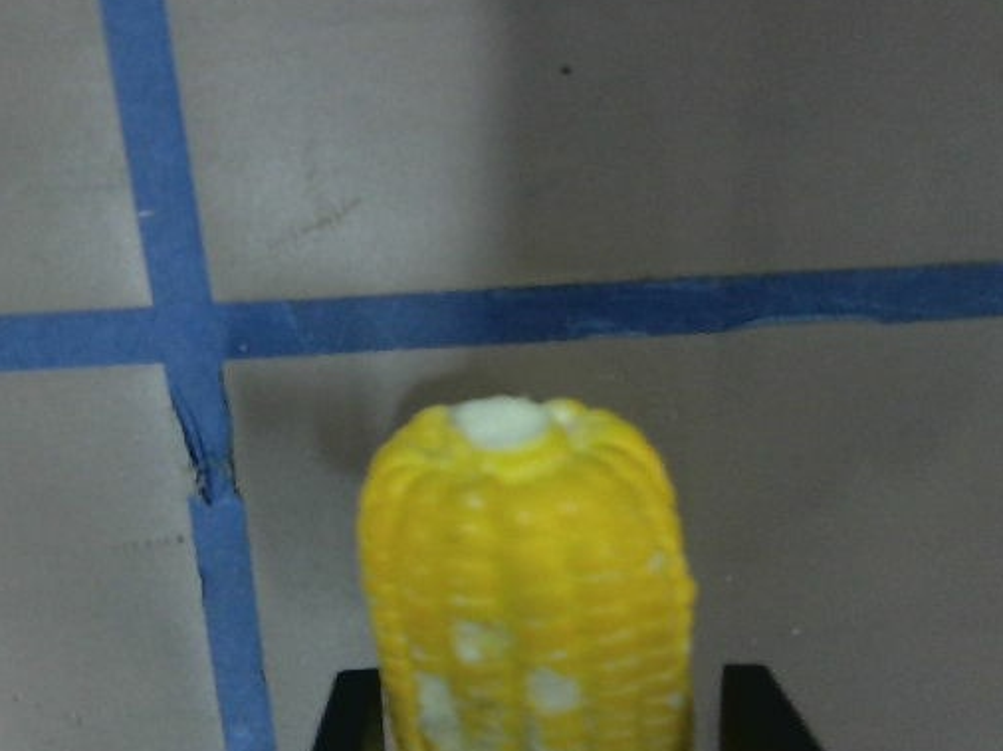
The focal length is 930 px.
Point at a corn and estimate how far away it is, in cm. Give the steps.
Position in the image: (532, 593)
Opposite edges: (375, 633), (690, 627)
Size in pixels = √((690 − 375)² + (633 − 627)²) = 315 px
True size ≈ 4.7 cm
Depth = focal length × true size / size in pixels = 930 × 4.7 / 315 = 13.9 cm
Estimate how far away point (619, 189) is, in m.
0.155
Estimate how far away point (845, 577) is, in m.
0.183
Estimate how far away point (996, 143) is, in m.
0.154
